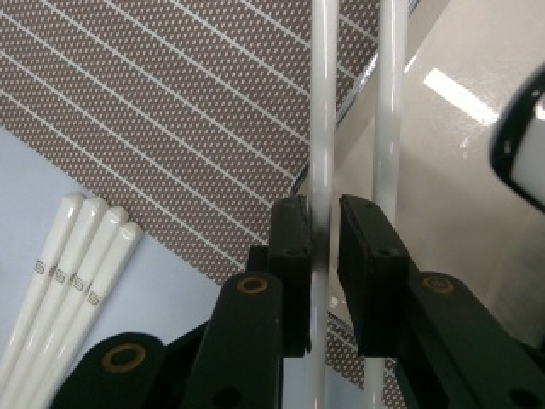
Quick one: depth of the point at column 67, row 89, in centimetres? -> about 14.0 cm
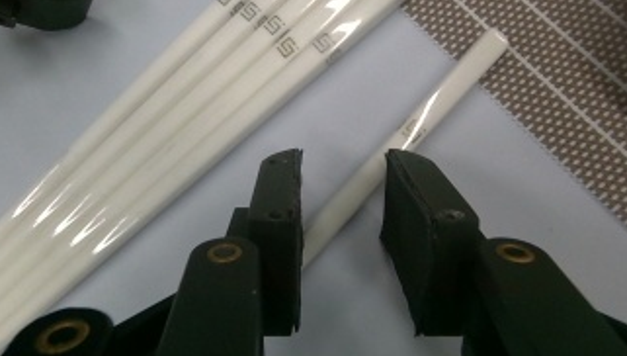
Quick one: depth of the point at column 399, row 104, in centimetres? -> about 11.5 cm
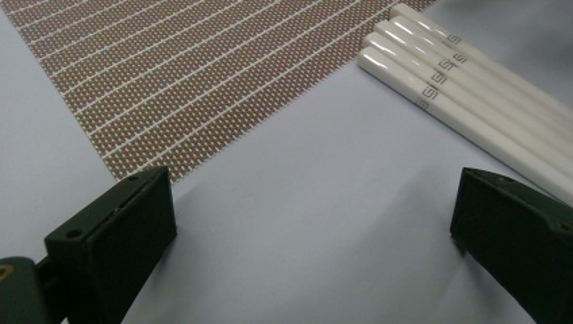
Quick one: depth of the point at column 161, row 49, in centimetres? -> about 13.1 cm
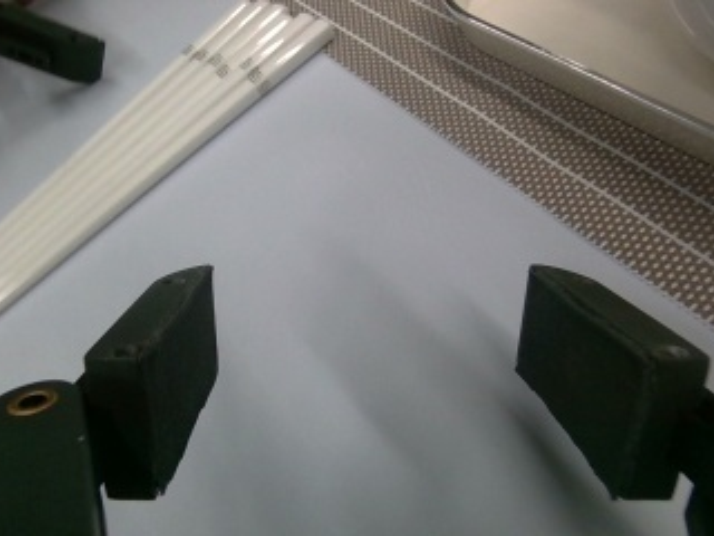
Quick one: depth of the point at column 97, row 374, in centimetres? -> about 6.4 cm
